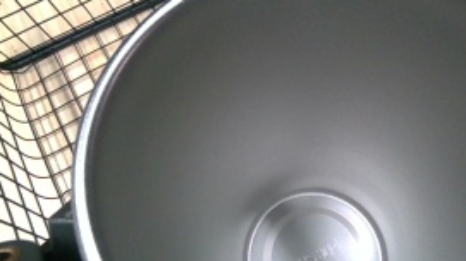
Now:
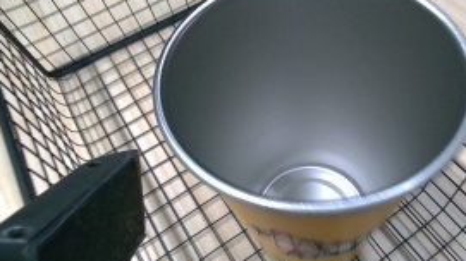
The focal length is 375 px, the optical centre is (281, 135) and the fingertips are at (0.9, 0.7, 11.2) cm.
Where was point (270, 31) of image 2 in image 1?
[270, 39]
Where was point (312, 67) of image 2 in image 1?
[325, 83]
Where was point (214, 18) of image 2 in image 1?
[187, 17]
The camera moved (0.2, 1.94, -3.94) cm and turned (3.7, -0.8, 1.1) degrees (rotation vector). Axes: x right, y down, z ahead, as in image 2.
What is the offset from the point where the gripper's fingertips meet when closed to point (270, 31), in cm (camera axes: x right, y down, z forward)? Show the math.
Same point in image 1: (270, 39)
Lens distortion: small
Corrected for the turn = (270, 39) rotated by (-3.7, 0.8, -1.1) degrees = (274, 65)
Disparity in y = 65 − 31 = 34 px
Pixels from centre = 65 − 135 = -70 px
Depth = (focal length × move down − pixels from centre × move ahead) / disparity = (375 × 1.94 − (-70) × (-3.94)) / 34 = (727.5 − 275.8) / 34 = 451.7 / 34 = 13.3 cm
Right of the camera = (x − centre x) × depth / focal length = (270 − 281) × 13.3 / 375 = -0.4 cm
Down from the camera = (y − centre y) × depth / focal length = (31 − 135) × 13.3 / 375 = -3.7 cm
From the fingertips = (right, down, depth) − fingertips = (-0.4, -3.7, 13.3) − (0.9, 0.7, 11.2) = (-1.3, -4.4, 2.1) cm
Is that point where the fingertips would close? no
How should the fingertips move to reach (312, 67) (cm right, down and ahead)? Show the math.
Same point in image 1: (325, 83)
Lens distortion: small
Corrected for the turn = (325, 83) rotated by (-3.7, 0.8, -1.1) degrees = (329, 107)
Disparity in y = 107 − 67 = 40 px
Pixels from centre = 107 − 135 = -28 px
Depth = (focal length × move down − pixels from centre × move ahead) / disparity = (375 × 1.94 − (-28) × (-3.94)) / 40 = (727.5 − 110.32) / 40 = 617.18 / 40 = 15.4 cm
Right of the camera = (x − centre x) × depth / focal length = (312 − 281) × 15.4 / 375 = 1.3 cm
Down from the camera = (y − centre y) × depth / focal length = (67 − 135) × 15.4 / 375 = -2.8 cm
From the fingertips = (right, down, depth) − fingertips = (1.3, -2.8, 15.4) − (0.9, 0.7, 11.2) = (0.4, -3.5, 4.2) cm
Is that point where the fingertips would close? no
